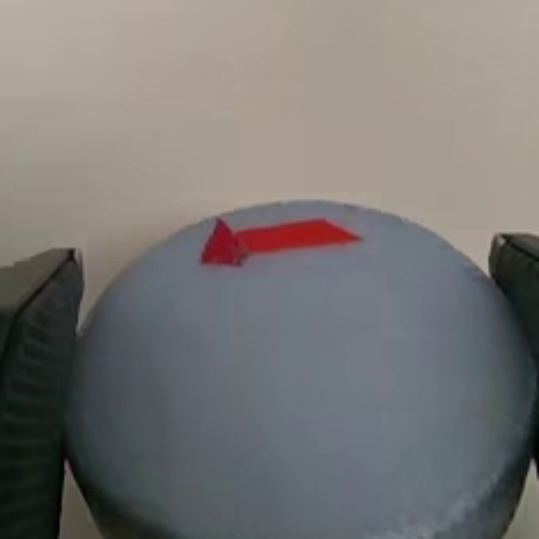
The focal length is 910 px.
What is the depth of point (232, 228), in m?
0.098
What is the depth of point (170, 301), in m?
0.090
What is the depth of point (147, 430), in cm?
7.9
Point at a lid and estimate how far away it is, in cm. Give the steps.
Location: (299, 402)
Endpoints: (67, 413), (535, 413)
Size in pixels = 535 − 67 = 468 px
Actual size ≈ 4.3 cm
Distance from the camera = focal length × actual size ÷ size in pixels = 910 × 4.3 ÷ 468 = 8.4 cm
